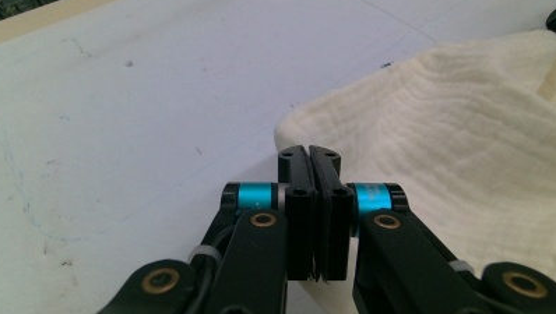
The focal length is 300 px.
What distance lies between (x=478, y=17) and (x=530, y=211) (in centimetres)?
18.5

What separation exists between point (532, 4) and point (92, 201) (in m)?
0.36

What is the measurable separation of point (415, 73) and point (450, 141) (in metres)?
0.05

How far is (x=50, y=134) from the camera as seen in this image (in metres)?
0.19

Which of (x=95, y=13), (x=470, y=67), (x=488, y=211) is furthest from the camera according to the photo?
(x=95, y=13)

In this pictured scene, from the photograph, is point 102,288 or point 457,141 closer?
point 102,288

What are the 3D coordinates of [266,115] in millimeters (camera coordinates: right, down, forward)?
(-8, -27, 194)

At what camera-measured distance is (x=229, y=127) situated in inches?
7.44

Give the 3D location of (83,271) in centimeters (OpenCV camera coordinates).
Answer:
(-9.2, 5.4, 14.2)

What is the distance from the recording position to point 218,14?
0.845 ft

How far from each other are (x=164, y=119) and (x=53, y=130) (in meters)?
0.07

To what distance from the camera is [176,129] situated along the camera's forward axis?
189 mm

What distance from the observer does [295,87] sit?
8.16 inches

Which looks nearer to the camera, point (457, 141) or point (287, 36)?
point (457, 141)

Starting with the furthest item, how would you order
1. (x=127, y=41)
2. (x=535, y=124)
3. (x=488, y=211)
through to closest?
(x=127, y=41) → (x=535, y=124) → (x=488, y=211)

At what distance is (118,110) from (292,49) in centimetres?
13.1

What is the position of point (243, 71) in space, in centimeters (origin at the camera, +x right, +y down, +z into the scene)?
(-2.4, -6.1, 21.7)

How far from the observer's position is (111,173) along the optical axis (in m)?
0.17

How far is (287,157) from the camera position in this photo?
10.7 cm

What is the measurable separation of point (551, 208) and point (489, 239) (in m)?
0.04

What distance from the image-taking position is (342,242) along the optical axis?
0.08 m

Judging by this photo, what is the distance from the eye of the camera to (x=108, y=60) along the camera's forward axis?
0.23 m
